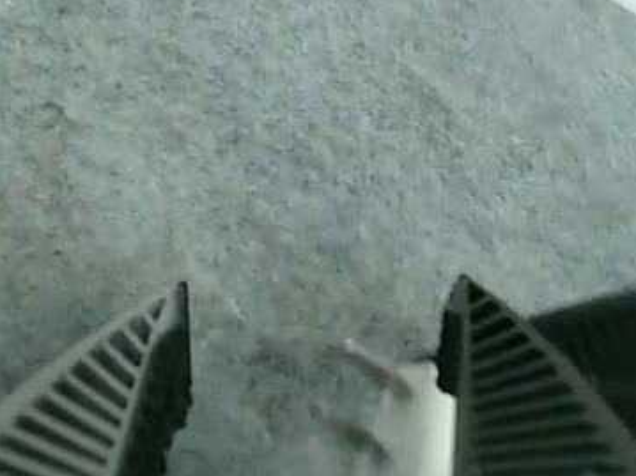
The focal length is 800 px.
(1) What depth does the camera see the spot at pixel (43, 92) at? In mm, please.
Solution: 188
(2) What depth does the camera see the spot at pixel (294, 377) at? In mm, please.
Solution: 210
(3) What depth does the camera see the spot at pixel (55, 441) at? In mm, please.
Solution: 97
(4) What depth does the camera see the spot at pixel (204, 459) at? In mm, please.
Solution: 189
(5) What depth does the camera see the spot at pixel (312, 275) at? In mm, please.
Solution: 222
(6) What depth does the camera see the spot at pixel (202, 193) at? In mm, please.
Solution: 207
